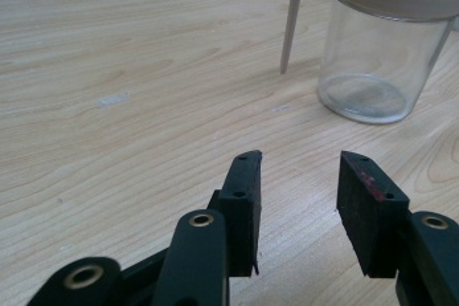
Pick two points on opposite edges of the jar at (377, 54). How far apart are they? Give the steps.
Actual size: about 7.3 cm
Edge pixels: (325, 44), (433, 65)
Size in pixels = sqrt((433 - 325)^2 + (65 - 44)^2) = 110 px
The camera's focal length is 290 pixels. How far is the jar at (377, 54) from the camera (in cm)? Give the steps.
Depth = focal length * actual size / size in pixels = 290 * 7.3 / 110 = 19.2 cm
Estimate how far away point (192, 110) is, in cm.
21.3
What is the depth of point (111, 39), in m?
0.286
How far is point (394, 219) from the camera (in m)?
0.074
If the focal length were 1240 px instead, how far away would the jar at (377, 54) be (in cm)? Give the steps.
Depth = focal length * actual size / size in pixels = 1240 * 7.3 / 110 = 82.3 cm
